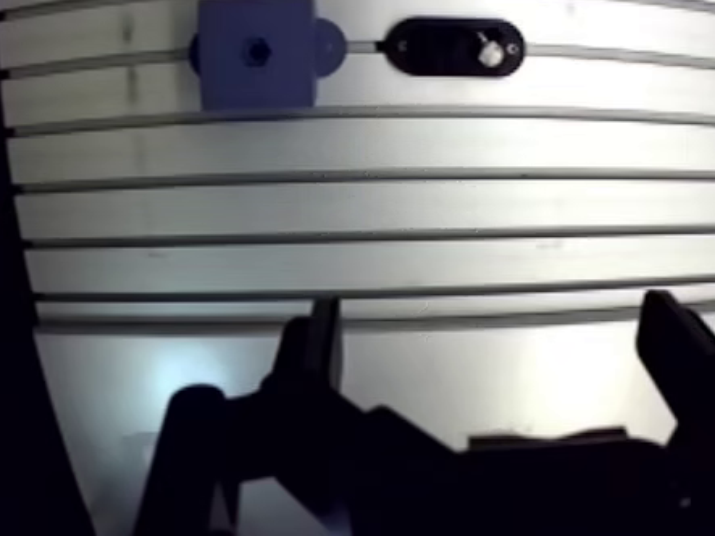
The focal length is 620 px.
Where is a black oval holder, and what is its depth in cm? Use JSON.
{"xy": [455, 47], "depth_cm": 44.3}
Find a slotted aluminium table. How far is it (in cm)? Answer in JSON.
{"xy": [431, 204], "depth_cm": 49.4}
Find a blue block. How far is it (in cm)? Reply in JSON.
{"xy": [255, 52], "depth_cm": 38.9}
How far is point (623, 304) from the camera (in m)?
0.535
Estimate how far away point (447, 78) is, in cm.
46.1
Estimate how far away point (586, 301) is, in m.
0.532
